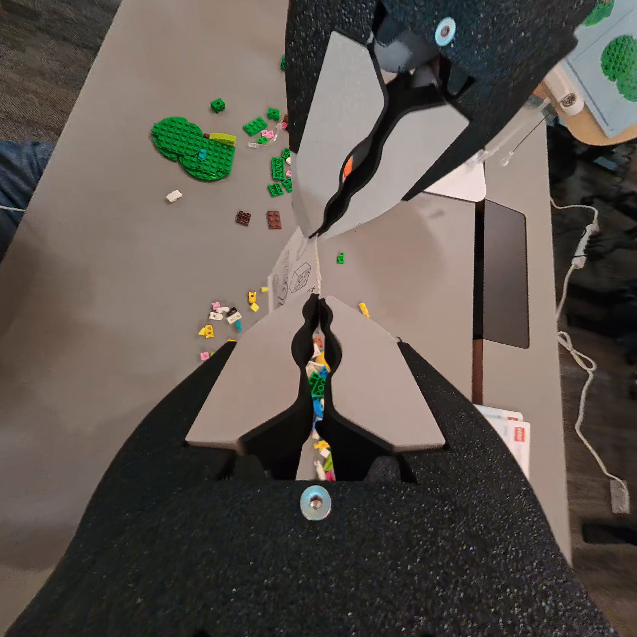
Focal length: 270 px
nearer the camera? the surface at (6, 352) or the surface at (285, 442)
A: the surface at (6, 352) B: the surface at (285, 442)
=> B
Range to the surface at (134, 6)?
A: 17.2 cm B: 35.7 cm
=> B
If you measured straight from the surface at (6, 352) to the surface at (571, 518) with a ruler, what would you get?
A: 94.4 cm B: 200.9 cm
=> B
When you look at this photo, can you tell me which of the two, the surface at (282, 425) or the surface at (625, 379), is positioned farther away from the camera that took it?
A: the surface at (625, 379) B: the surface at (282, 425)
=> A
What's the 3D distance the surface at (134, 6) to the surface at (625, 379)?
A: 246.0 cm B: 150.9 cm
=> A
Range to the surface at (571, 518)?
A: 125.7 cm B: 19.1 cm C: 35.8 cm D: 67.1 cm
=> A
